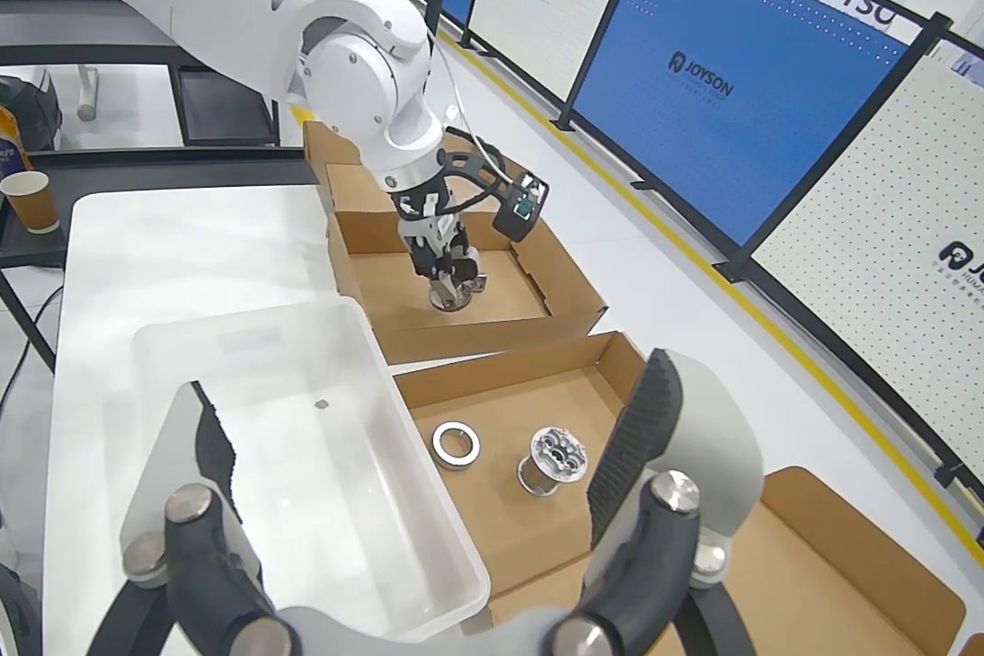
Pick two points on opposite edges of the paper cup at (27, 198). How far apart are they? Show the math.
Physical size ≈ 9.5 cm
Opposite edges: (21, 171), (37, 234)
Apparent size = sqrt((37 - 21)^2 + (234 - 171)^2) = 65 px
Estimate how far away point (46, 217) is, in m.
0.619
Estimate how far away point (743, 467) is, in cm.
8.1
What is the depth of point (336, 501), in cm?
37.7
